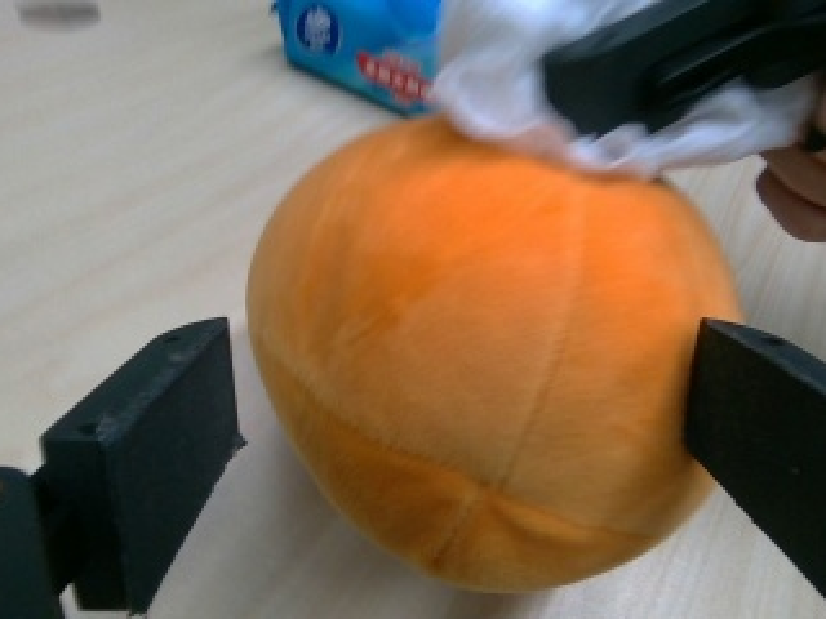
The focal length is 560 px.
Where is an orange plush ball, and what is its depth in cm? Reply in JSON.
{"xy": [483, 349], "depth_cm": 9.6}
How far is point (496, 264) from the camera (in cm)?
9.9
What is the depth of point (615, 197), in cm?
11.0
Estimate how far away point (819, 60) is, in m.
0.109
